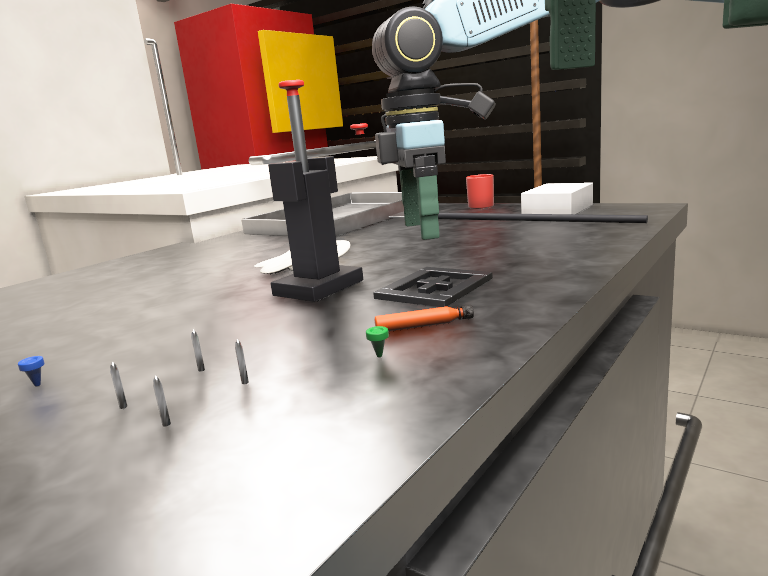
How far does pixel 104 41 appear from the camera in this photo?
224.2 centimetres

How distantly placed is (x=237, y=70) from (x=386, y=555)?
9.721 feet

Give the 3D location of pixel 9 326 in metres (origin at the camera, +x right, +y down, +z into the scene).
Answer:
(-0.627, 0.064, 0.930)

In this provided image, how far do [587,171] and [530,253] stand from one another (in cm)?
217.9

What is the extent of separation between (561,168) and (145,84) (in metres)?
2.14

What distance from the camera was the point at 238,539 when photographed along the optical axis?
380 mm

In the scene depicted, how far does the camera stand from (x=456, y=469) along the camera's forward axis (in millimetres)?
490

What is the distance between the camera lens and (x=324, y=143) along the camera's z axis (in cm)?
346.8

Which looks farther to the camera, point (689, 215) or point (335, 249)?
point (689, 215)

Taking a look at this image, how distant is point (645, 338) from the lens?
97.5 centimetres

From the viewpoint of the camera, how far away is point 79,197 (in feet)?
5.96

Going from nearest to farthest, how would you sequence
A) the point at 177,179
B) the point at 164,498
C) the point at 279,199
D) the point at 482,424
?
1. the point at 164,498
2. the point at 482,424
3. the point at 279,199
4. the point at 177,179

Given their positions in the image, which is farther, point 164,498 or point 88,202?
point 88,202

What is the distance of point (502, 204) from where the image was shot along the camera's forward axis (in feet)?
5.47

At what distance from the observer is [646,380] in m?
1.02

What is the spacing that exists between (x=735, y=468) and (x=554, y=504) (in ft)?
5.09

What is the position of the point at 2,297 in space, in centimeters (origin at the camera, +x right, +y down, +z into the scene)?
(-78.1, 1.9, 113.7)

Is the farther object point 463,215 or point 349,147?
point 349,147

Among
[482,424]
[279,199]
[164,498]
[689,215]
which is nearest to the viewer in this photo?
[164,498]

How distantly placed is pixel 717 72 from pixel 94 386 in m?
2.87

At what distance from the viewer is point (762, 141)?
251.6 cm

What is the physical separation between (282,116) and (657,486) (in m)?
2.41

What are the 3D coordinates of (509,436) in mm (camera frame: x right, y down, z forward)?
(144, 170, 635)
